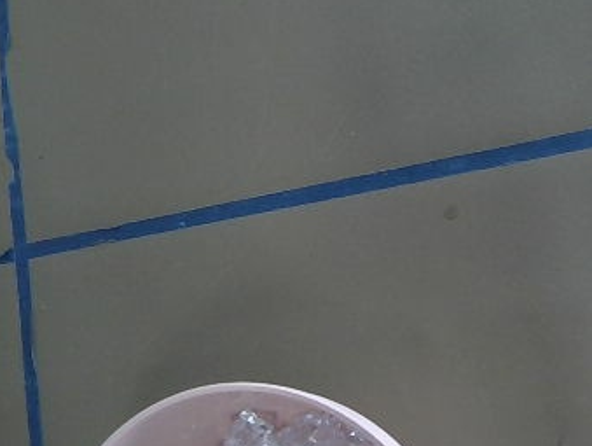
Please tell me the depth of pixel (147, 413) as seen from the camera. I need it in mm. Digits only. 382
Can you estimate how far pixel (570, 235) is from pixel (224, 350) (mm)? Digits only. 208
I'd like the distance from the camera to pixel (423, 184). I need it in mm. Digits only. 444
